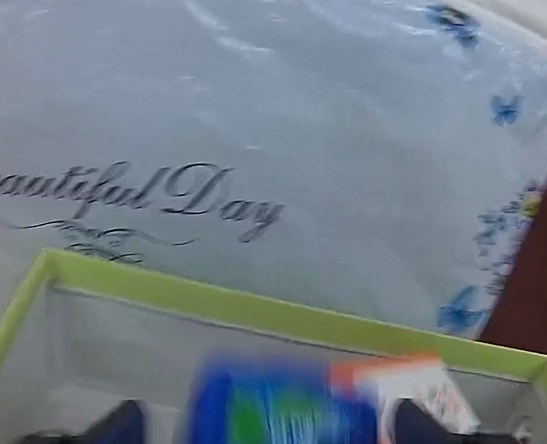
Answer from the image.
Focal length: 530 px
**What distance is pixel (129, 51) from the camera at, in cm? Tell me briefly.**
Around 20.9 centimeters.

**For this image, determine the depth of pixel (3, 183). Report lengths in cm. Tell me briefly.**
I'd estimate 22.1 centimeters.

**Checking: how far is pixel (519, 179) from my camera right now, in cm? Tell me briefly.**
The depth is 27.9 centimeters.

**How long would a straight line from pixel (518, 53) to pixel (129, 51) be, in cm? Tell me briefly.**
About 19.1 centimeters.

